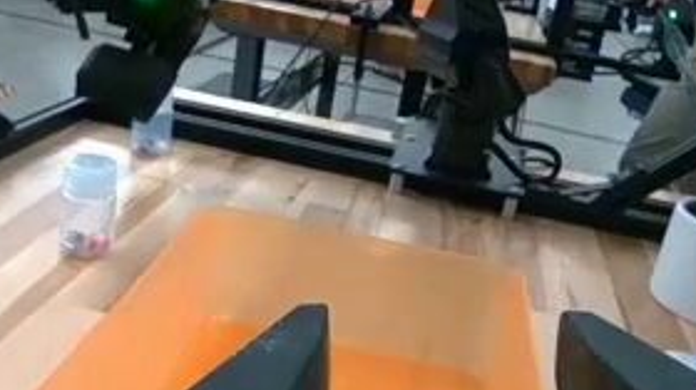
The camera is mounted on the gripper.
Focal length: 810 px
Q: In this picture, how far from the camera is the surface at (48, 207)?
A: It's about 0.589 meters away.
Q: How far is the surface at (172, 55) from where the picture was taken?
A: 0.631 meters from the camera.
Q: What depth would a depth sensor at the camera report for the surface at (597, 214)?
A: Its depth is about 0.734 meters.
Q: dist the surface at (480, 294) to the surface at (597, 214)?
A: Just about 0.310 meters.
